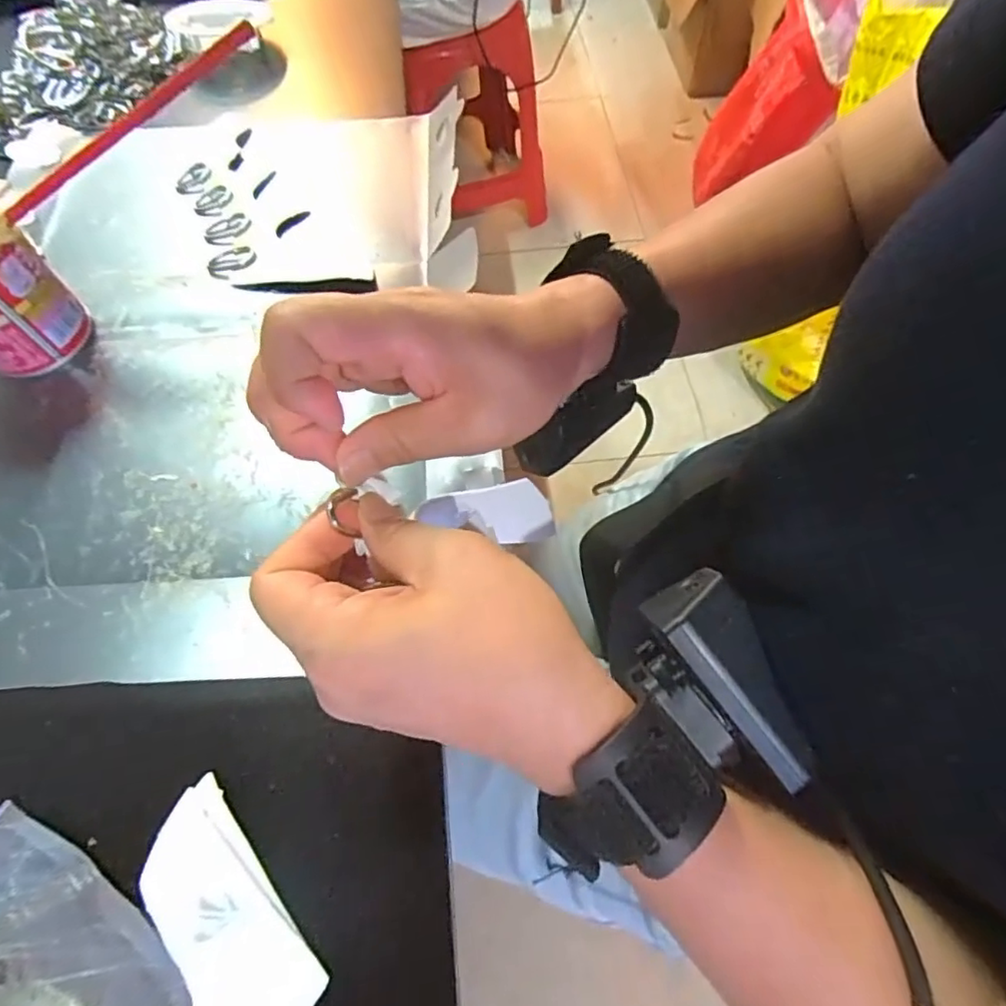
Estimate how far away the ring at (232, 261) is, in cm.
40.9
